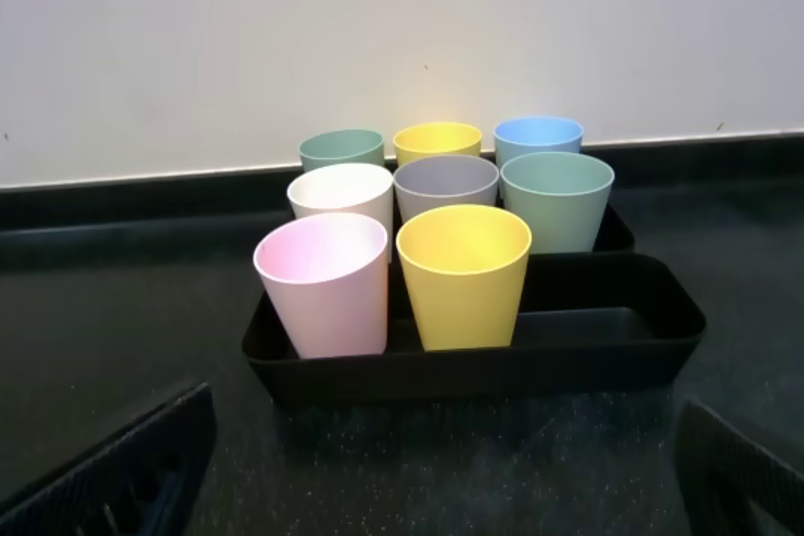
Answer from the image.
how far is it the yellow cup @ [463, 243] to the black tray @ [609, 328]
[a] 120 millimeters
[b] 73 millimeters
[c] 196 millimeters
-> [a]
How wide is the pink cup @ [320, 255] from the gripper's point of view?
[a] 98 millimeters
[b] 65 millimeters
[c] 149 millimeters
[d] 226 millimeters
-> [b]
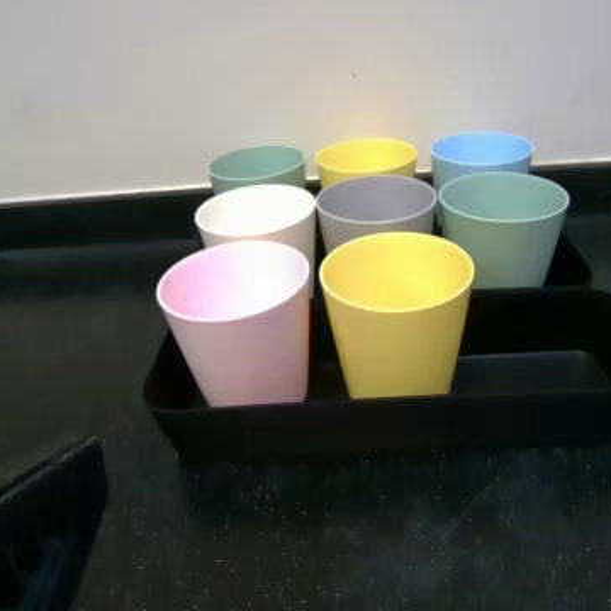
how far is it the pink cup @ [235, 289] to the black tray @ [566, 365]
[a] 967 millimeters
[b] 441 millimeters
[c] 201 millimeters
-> [c]
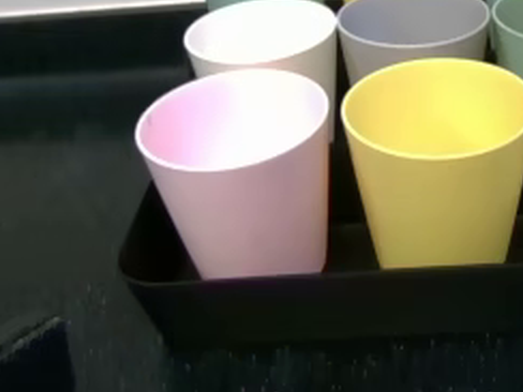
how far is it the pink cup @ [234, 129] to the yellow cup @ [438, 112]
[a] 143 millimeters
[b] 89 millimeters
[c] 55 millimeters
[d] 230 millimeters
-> [b]
